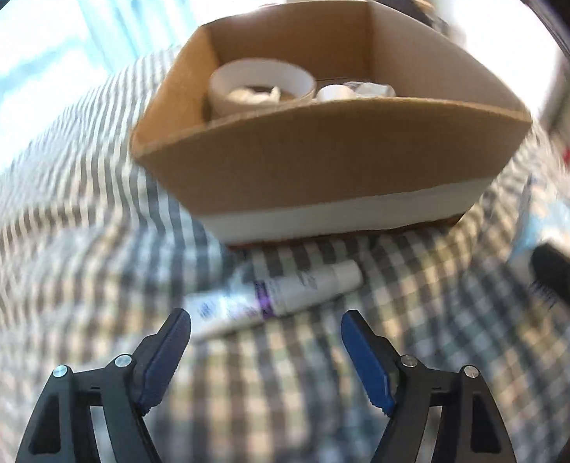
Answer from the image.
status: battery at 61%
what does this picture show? a black gripper is near a small whitish tube-like item with a purple band, lying on striped cloth in front of a brown box.
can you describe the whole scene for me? a brown open-topped box with a pale strip along its lower edge sits on crumpled striped fabric, with a roll of tape and some other pale items inside it. in front of the box lies a clear and whitish tube-like item with a purple band. black gripper fingers reach in from the bottom, and there's a blurry, bright background behind.
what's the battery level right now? the battery is at 61%.
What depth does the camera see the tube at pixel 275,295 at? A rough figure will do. Roughly 6 inches
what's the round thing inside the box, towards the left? a roll of tape
